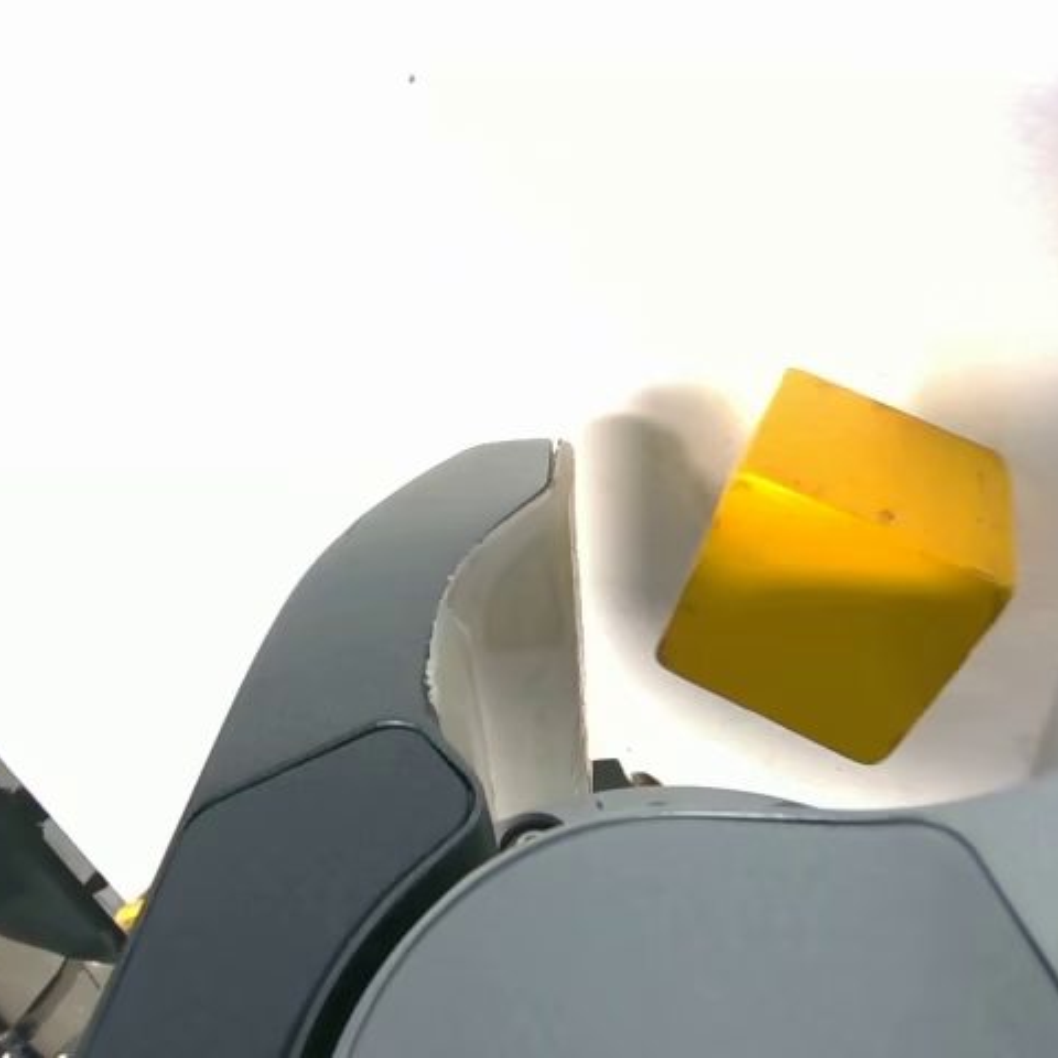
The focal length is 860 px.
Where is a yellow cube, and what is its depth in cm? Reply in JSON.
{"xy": [851, 574], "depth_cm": 12.1}
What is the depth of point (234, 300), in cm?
18.9
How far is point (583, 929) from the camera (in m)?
0.06
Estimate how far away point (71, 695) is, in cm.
31.3
